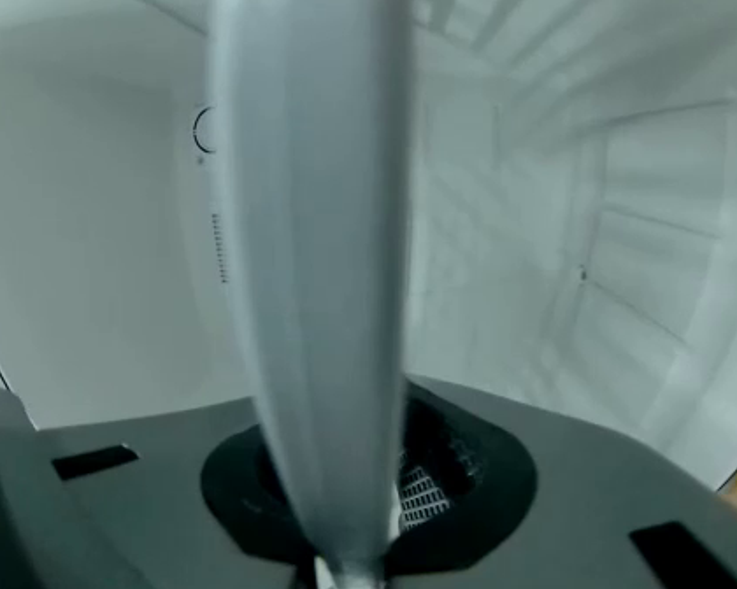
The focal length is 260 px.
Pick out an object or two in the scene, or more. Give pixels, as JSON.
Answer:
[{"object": "shelf", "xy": [316, 179]}]

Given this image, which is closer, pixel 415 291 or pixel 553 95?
pixel 553 95

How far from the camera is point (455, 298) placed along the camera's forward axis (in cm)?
24.5

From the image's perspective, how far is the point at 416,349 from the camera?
275 millimetres

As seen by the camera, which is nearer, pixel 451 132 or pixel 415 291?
pixel 451 132

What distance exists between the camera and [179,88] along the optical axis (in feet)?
0.525

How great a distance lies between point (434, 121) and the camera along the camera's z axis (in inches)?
6.94

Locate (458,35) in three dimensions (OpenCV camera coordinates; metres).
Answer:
(0.066, -0.183, 0.129)

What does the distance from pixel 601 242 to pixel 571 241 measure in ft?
0.089

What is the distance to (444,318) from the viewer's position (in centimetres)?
25.6

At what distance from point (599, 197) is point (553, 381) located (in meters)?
0.172

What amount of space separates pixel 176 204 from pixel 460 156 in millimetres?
281

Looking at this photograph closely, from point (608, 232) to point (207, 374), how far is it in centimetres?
42.6

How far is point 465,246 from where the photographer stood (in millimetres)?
222

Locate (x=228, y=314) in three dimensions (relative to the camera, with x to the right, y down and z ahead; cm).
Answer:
(-15.8, 2.7, 28.7)

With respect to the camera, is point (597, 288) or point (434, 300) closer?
point (597, 288)

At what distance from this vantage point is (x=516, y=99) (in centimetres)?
15.4

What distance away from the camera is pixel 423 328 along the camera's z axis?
0.867 feet
